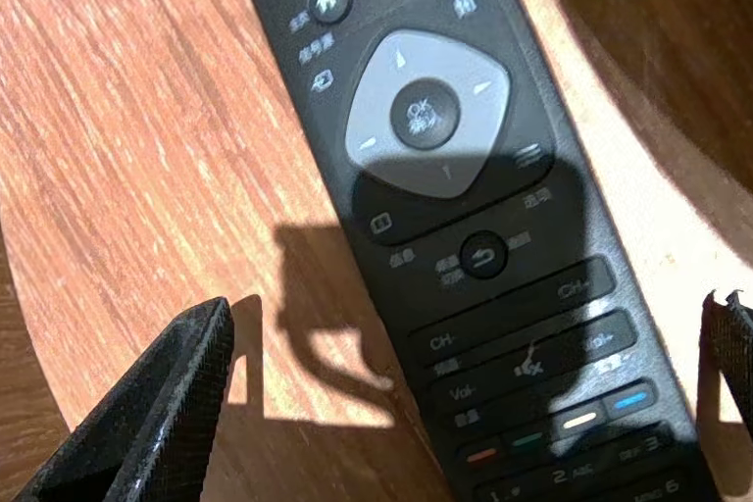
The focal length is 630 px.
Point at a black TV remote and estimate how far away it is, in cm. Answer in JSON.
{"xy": [470, 207], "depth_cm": 12.7}
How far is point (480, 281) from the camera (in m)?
0.128
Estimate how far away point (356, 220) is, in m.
0.133
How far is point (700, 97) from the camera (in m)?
0.129
